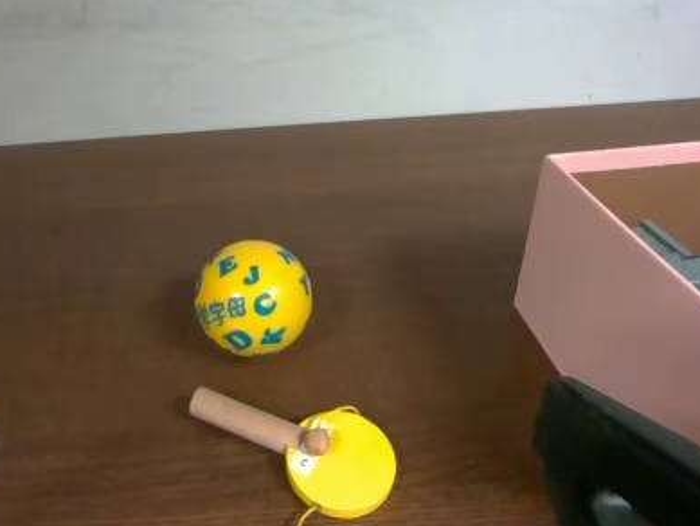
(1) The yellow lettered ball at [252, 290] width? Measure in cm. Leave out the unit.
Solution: 6.4
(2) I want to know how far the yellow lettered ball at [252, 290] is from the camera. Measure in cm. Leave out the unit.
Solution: 32.0
